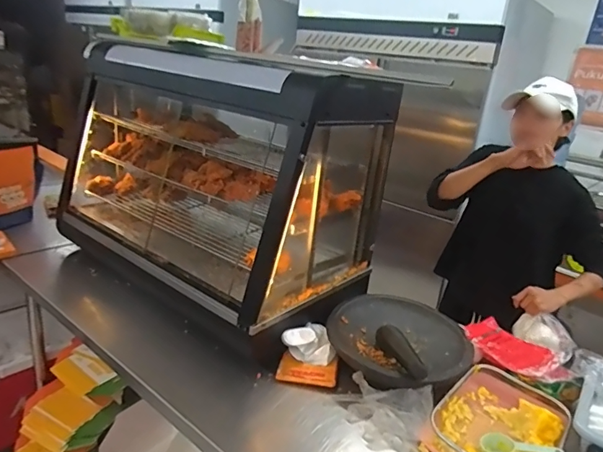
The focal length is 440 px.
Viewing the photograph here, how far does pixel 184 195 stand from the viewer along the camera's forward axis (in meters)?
1.387

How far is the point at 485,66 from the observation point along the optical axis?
5.803 ft

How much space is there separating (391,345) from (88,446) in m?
0.924

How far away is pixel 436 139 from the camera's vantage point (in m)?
2.245

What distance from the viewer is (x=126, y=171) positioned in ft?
4.581

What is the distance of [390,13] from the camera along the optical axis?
2.011m

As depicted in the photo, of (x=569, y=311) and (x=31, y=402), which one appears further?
(x=569, y=311)

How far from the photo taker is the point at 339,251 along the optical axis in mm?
1127

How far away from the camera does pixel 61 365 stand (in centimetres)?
136.3

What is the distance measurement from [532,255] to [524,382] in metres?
0.418

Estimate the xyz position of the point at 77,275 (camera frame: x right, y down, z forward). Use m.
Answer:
(-0.625, 0.140, 1.289)

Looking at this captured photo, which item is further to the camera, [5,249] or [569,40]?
[569,40]

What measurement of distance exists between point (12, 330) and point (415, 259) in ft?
6.563

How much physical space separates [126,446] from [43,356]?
38.5 cm

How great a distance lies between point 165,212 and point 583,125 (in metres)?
1.987

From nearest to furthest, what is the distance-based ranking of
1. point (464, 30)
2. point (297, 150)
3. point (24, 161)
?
1. point (297, 150)
2. point (24, 161)
3. point (464, 30)

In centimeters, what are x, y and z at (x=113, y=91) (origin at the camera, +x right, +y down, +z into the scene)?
(-53.1, -38.4, 130.0)

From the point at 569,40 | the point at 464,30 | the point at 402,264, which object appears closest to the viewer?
the point at 464,30

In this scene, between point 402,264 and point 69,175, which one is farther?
point 402,264

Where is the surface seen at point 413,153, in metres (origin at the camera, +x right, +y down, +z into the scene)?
(0.591, -0.382, 2.286)

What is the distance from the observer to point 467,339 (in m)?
1.025

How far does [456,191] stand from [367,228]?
0.286 m

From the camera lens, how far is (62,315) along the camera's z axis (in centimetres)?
134.7
